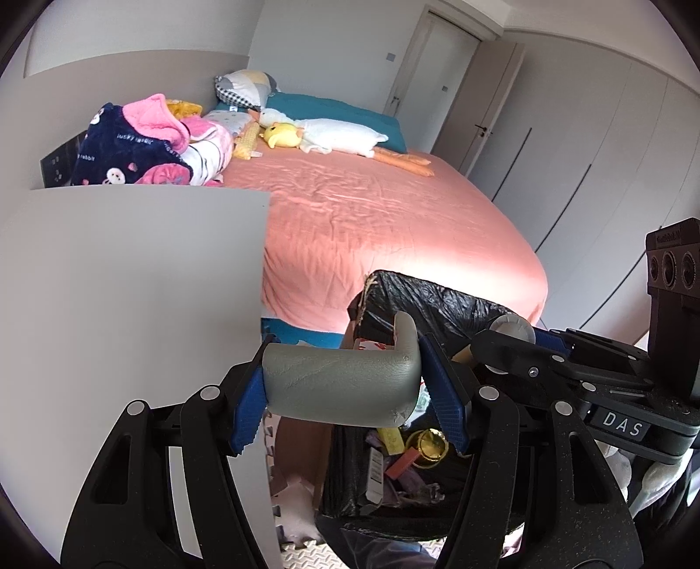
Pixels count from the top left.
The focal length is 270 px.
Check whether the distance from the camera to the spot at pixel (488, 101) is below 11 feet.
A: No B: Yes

B: Yes

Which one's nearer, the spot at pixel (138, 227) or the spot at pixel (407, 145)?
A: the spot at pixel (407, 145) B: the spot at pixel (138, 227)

B: the spot at pixel (138, 227)

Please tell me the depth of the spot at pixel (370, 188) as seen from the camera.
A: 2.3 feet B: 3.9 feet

B: 3.9 feet

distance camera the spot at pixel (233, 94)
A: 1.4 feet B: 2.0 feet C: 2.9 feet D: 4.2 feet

D: 4.2 feet

